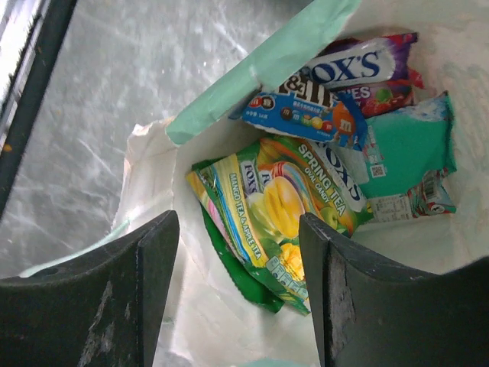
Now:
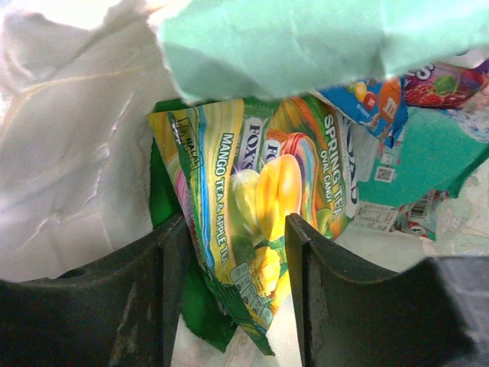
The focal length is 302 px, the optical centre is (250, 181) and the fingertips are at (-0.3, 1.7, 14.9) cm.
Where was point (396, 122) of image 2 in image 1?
[358, 132]
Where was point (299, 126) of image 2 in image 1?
[279, 157]
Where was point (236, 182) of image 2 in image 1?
[250, 202]
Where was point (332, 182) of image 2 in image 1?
[324, 187]
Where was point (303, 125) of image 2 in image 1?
[281, 155]
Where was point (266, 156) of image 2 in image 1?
[263, 181]
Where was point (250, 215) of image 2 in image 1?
[267, 223]
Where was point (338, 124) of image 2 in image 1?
[313, 148]
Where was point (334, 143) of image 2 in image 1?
[314, 161]
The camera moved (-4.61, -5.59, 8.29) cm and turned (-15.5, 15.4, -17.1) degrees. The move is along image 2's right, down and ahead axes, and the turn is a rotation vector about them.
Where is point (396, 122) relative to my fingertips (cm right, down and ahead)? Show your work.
Same point in image 1: (358, 132)
Lens distortion: small
With the camera's turn undone = (358, 132) rotated by (15.5, -15.4, 17.1) degrees = (299, 73)
Shift in x = 299 - 396 = -97 px
Pixels from centre = 299 - 250 = 49 px
Depth = (focal length · move right - pixels from centre · move ahead) / shift = (302 · (-4.61) - 49 · 8.29) / (-97) = (-1392.22 - 406.21) / (-97) = -1798.43 / (-97) = 18.5 cm
Right of the camera = (x - centre x) · depth / focal length = (396 - 250) · 18.5 / 302 = 8.9 cm
Down from the camera = (y - centre y) · depth / focal length = (122 - 181) · 18.5 / 302 = -3.6 cm
From the fingertips = (right, down, depth) - fingertips = (8.9, -3.6, 18.5) - (-0.3, 1.7, 14.9) = (9.2, -5.3, 3.6) cm
Would closing now pinch that exact spot? no
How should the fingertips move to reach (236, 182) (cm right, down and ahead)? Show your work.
Same point in image 1: (250, 202)
Lens distortion: small
With the camera's turn undone = (250, 202) rotated by (15.5, -15.4, 17.1) degrees = (173, 106)
Shift in y = 106 - 182 = -76 px
Pixels from centre = 106 - 181 = -75 px
Depth = (focal length · move down - pixels from centre · move ahead) / shift = (302 · (-5.59) - (-75) · 8.29) / (-76) = (-1688.18 - (-621.75)) / (-76) = -1066.43 / (-76) = 14.0 cm
Right of the camera = (x - centre x) · depth / focal length = (236 - 250) · 14.0 / 302 = -0.6 cm
Down from the camera = (y - centre y) · depth / focal length = (182 - 181) · 14.0 / 302 = 0.0 cm
From the fingertips = (right, down, depth) - fingertips = (-0.6, 0.0, 14.0) - (-0.3, 1.7, 14.9) = (-0.3, -1.7, -0.9) cm
Would closing now pinch that exact spot? maybe
